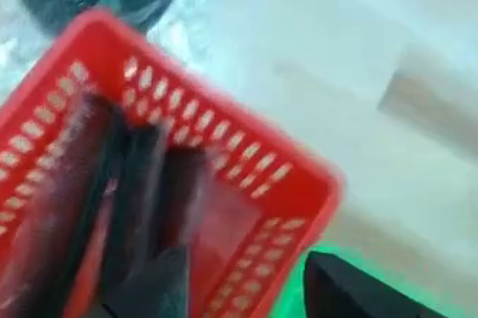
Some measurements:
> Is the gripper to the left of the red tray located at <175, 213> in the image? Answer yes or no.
No
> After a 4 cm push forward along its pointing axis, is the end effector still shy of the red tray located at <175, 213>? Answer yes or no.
Yes
